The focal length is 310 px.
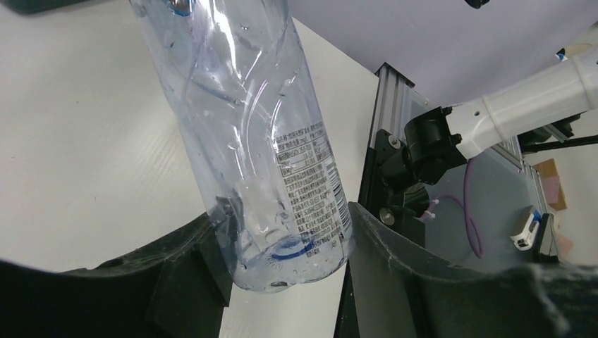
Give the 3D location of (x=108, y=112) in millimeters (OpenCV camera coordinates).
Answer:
(-223, -69, 347)

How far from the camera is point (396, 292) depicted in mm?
68

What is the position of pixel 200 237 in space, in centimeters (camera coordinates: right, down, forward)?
(-3.2, 2.0, 9.5)

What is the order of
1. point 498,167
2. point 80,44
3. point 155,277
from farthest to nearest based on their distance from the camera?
1. point 498,167
2. point 80,44
3. point 155,277

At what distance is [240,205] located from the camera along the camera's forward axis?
9.8 cm

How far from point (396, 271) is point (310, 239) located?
37 millimetres

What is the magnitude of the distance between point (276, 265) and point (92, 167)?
0.991ft

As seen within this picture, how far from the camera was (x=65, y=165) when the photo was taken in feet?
0.995

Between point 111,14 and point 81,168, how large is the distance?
0.231 meters

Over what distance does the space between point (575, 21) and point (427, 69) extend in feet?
0.857

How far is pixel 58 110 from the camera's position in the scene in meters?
0.322

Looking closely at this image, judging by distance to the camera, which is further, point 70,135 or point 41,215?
point 70,135

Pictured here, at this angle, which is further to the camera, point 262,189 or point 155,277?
point 262,189

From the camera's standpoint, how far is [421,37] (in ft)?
2.124

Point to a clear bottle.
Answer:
[246,127]

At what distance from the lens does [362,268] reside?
107 mm

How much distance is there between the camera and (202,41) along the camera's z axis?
89 millimetres

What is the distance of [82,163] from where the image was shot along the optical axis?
312 millimetres
